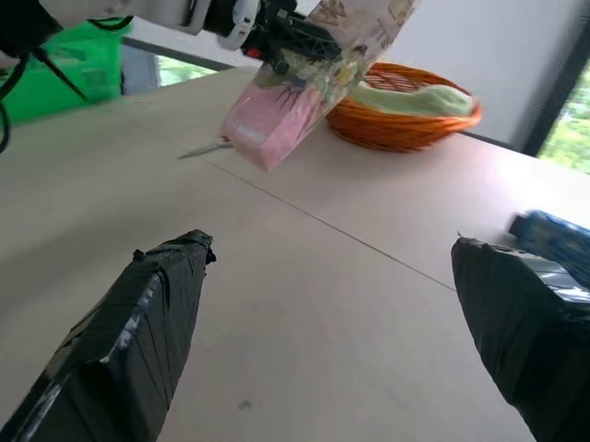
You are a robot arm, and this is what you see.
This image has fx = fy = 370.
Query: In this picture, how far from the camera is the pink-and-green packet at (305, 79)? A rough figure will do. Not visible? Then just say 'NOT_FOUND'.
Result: 0.32 m
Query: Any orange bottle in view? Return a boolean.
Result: false
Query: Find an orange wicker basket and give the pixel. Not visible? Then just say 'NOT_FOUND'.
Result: (406, 114)
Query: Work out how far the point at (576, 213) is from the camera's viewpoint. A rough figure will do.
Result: 0.44 m
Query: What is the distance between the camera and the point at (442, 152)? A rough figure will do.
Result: 0.56 m
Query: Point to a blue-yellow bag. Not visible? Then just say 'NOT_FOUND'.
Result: NOT_FOUND
